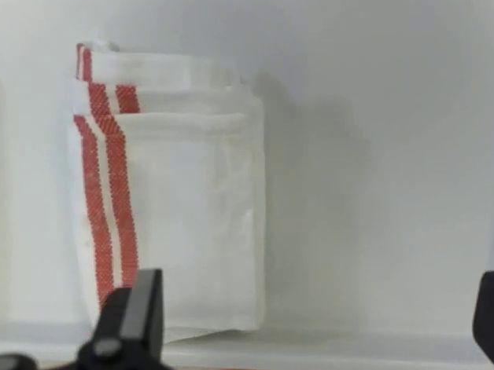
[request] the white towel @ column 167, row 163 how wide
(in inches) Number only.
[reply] 4.1
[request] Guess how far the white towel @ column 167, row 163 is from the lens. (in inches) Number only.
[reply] 12.0
